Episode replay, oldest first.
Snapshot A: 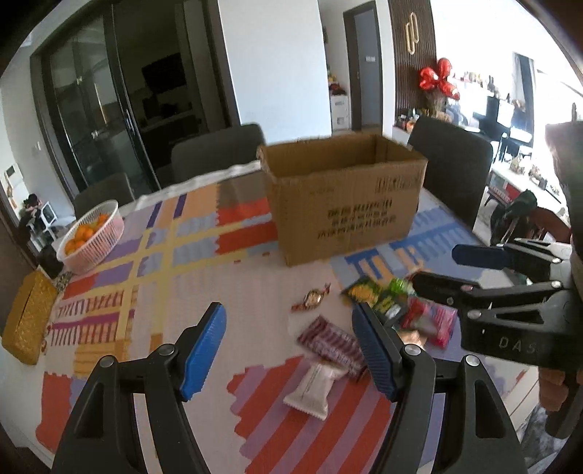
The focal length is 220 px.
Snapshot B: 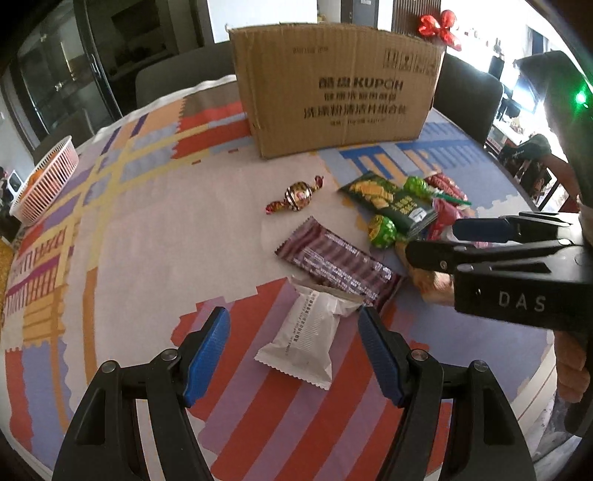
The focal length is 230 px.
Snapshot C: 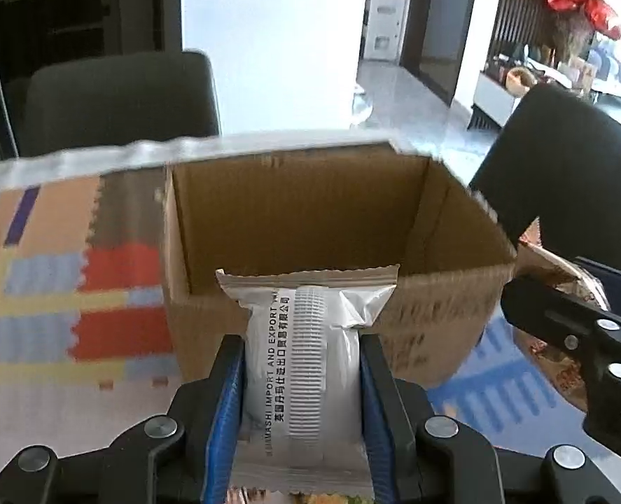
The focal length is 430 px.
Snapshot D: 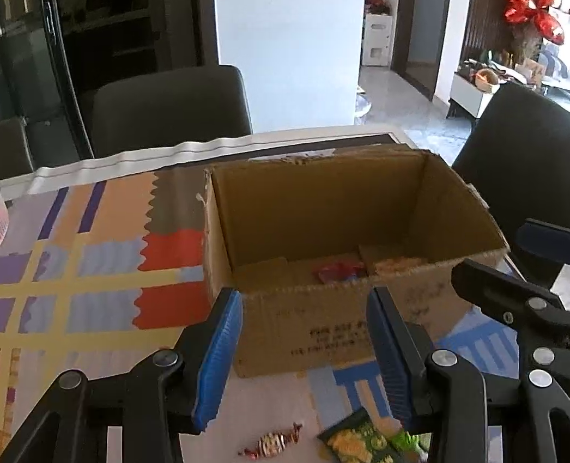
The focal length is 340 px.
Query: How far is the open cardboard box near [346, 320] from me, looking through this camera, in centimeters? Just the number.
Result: 24.3
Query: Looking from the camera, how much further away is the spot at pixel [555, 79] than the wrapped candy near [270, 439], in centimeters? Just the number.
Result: 192.8
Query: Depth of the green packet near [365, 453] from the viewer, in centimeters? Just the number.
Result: 23.7
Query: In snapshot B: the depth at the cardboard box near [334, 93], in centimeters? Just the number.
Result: 18.5
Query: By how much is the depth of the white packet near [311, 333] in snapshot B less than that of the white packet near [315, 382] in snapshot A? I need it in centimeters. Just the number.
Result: 7.4
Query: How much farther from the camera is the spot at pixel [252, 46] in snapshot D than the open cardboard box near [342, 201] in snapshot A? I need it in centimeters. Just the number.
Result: 89.9
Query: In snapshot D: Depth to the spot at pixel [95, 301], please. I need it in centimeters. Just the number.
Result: 37.0
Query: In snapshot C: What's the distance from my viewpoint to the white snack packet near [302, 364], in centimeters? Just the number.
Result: 10.0
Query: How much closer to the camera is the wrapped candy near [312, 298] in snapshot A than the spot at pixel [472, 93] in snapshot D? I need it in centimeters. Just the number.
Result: 162.1
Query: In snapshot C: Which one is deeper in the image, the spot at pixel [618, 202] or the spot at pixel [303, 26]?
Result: spot at pixel [303, 26]
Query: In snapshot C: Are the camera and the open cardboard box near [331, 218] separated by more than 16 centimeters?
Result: Yes.
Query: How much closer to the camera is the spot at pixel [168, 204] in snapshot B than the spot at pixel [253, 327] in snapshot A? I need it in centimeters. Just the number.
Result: 6.4
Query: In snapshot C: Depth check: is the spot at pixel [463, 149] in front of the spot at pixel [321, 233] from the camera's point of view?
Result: No.
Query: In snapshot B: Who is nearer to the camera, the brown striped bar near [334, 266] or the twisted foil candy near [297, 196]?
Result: brown striped bar
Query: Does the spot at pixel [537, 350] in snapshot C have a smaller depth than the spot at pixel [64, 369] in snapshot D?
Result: Yes.
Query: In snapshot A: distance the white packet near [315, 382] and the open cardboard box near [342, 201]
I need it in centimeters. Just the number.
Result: 22.1
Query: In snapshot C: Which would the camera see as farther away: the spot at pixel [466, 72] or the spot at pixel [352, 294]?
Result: spot at pixel [466, 72]
